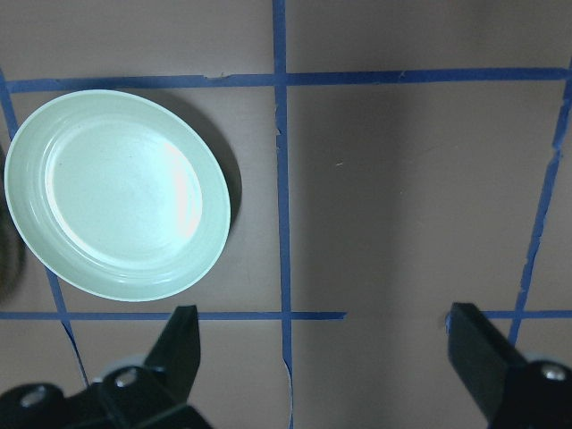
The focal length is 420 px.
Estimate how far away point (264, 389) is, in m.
0.475
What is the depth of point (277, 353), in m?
0.454
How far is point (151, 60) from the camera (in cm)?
34.1
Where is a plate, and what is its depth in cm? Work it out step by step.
Position in the image: (118, 192)
Endpoints: (34, 112), (200, 278)
Size in pixels = √((200 − 34)² + (278 − 112)²) = 235 px
Actual size ≈ 19.5 cm
Depth = focal length × actual size / size in pixels = 420 × 19.5 / 235 = 34.9 cm
